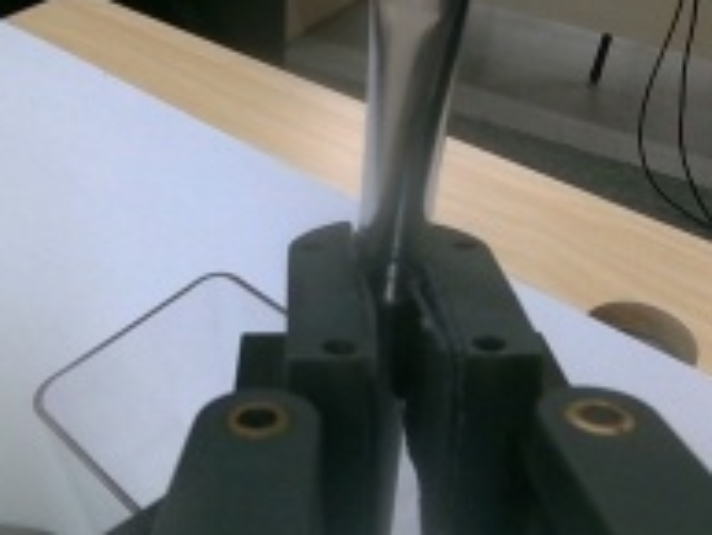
Which is nearer in depth, the spot at pixel column 241, row 440 or the spot at pixel column 175, row 190? Return JSON. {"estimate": "spot at pixel column 241, row 440"}
Which is nearer in depth, the spot at pixel column 510, row 134 or the spot at pixel column 53, row 308? Return JSON. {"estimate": "spot at pixel column 53, row 308"}
Which is nearer in depth, the spot at pixel column 71, row 389 or the spot at pixel column 201, row 83? Return JSON. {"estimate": "spot at pixel column 71, row 389"}
In this picture, how far from the camera is the spot at pixel column 64, row 451 in centimeters? Roughly is fine. Return JSON. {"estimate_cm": 18}
Length of the straight line joining the spot at pixel column 71, row 389 and the spot at pixel column 53, row 308 in centimeters? Roughly is fine. Return JSON. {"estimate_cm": 17}
